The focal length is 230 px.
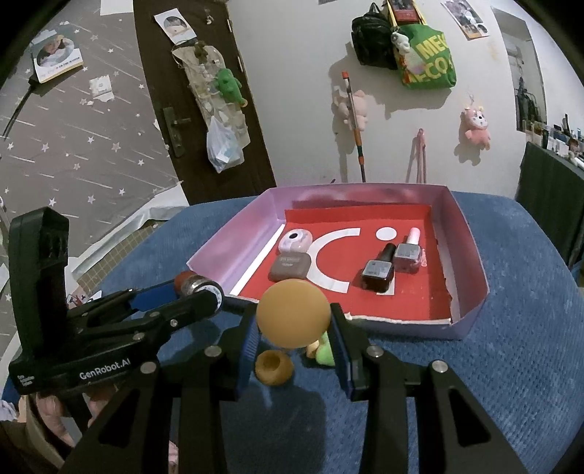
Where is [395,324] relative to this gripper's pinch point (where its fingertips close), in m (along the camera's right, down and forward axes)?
(0.085, 0.023, 0.038)

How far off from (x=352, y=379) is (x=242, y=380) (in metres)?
0.04

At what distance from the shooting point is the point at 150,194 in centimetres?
73.7

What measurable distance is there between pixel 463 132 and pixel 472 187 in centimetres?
36.5

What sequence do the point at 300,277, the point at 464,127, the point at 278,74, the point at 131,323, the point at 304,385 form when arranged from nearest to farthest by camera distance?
the point at 131,323 → the point at 304,385 → the point at 300,277 → the point at 464,127 → the point at 278,74

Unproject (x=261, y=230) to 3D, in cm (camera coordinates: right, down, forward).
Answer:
(-5.6, -4.2, 40.3)

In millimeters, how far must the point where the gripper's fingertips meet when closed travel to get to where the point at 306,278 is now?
161

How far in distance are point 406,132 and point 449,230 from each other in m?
1.15

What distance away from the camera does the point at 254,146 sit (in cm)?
138.8

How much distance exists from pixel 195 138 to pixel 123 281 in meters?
0.84

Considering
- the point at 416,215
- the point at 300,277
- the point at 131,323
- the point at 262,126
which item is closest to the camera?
the point at 131,323

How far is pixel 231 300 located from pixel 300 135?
1.40m

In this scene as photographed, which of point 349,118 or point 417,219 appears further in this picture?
point 349,118

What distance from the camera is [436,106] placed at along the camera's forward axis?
2.856ft

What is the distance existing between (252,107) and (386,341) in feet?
5.25

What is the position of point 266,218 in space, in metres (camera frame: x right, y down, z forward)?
(-0.048, -0.065, 0.414)

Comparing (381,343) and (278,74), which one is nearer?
(381,343)

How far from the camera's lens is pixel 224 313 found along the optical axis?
10.70 inches

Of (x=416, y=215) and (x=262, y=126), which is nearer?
(x=416, y=215)

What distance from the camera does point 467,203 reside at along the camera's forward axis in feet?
1.12

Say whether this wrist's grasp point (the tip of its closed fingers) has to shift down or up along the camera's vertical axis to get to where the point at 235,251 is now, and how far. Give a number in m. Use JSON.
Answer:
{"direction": "up", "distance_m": 0.040}

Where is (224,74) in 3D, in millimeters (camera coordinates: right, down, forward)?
(-378, -994, 907)

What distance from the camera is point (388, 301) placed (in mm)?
226

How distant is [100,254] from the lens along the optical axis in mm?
567

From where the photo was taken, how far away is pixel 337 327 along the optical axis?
0.09 meters

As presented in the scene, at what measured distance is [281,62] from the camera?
1.04 m

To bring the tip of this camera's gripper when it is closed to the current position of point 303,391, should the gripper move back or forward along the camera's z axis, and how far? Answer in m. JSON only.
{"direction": "forward", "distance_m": 0.044}
